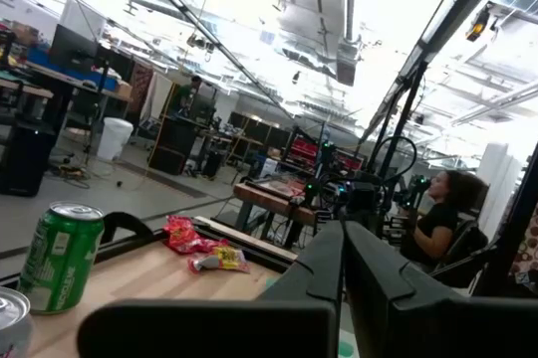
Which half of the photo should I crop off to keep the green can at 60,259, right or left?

right

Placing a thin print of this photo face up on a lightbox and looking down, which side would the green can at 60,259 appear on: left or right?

left

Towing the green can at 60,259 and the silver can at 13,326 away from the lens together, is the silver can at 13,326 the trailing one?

yes

